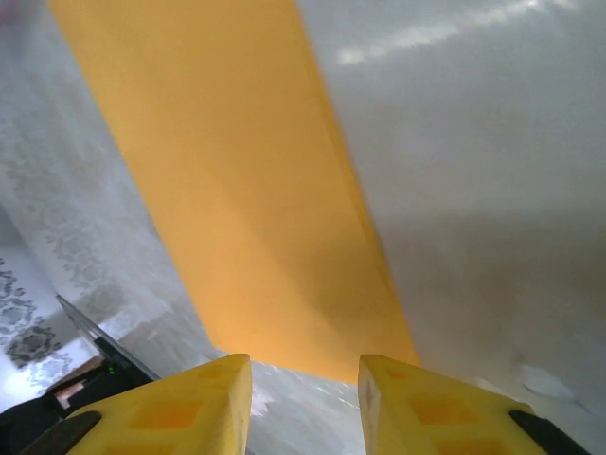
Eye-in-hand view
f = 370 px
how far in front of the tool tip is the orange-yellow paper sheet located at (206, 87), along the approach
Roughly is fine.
about 1 in

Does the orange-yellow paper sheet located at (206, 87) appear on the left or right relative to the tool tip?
left

